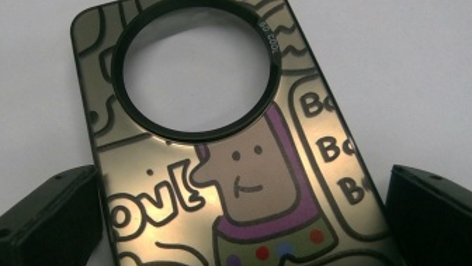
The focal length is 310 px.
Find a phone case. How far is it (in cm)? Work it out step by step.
Position in the image: (254, 247)
Endpoints: (106, 195), (356, 148)
Apparent size = √((356 - 106)² + (195 - 148)²) = 254 px
Actual size ≈ 7.0 cm
Depth = focal length × actual size / apparent size = 310 × 7.0 / 254 = 8.5 cm
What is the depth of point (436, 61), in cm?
11.0
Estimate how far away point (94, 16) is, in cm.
9.9
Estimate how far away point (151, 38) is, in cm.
11.6
